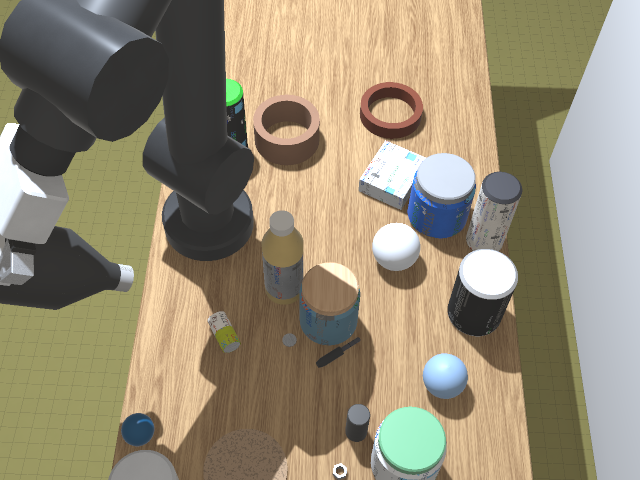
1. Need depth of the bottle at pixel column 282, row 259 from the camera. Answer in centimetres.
about 103 centimeters
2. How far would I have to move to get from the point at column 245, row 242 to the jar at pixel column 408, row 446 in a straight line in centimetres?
about 40 centimeters
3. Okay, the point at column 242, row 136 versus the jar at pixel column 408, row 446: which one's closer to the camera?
the jar at pixel column 408, row 446
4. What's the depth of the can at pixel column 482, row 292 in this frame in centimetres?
about 102 centimeters
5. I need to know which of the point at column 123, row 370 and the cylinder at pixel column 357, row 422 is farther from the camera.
the point at column 123, row 370
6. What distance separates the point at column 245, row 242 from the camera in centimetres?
about 118 centimeters
